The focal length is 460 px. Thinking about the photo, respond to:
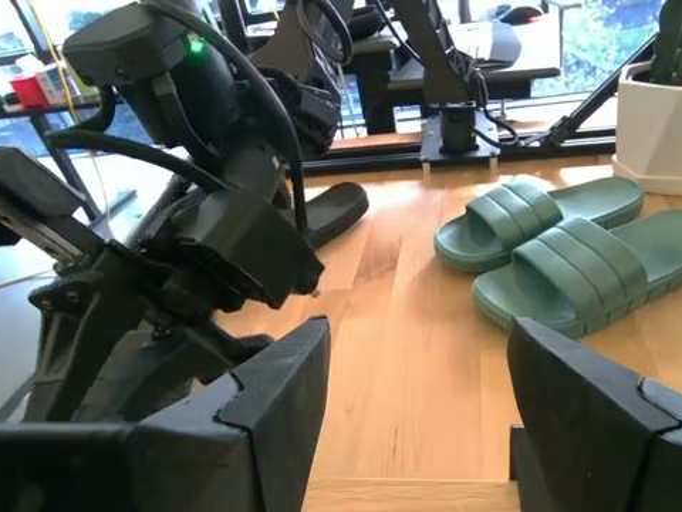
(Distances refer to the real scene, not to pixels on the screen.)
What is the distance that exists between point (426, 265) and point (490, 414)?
0.696ft

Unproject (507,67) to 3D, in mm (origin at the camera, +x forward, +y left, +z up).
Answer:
(906, -339, 382)

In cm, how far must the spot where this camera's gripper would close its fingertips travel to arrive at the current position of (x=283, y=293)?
13.4

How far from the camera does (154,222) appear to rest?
0.790 feet

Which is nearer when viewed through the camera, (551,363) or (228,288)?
(551,363)

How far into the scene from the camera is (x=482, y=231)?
500mm

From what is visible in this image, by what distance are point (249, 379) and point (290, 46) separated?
1.037 ft

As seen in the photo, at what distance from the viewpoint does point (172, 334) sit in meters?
0.24

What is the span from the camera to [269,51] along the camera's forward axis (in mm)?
340

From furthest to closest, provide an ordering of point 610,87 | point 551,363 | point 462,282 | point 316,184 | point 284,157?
point 316,184 → point 610,87 → point 462,282 → point 284,157 → point 551,363

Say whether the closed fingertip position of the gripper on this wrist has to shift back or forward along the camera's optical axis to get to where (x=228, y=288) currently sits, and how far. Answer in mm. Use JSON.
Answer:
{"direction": "forward", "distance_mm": 135}

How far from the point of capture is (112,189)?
10.570ft

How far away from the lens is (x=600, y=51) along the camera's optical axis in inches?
108.83

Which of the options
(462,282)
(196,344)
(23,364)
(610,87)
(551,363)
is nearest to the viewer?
(551,363)

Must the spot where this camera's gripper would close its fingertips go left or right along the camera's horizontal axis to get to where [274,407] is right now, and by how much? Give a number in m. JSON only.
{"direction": "left", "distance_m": 0.029}

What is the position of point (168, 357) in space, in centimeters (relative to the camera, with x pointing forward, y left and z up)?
(22.7, 8.2, -4.9)

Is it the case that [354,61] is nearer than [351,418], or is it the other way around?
[351,418]

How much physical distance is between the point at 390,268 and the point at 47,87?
2244 mm

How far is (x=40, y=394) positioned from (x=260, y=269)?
109 millimetres

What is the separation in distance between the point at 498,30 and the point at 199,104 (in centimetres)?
112.0

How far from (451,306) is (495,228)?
9.5 cm

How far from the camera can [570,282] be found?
373mm

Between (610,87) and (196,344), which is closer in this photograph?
(196,344)

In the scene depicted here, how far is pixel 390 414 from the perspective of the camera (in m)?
0.36

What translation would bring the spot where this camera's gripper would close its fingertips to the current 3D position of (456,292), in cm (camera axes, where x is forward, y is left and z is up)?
(36.4, -10.2, -1.8)

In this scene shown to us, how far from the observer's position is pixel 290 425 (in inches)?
2.91

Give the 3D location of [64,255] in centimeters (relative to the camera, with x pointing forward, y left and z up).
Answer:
(22.6, 12.9, 0.0)
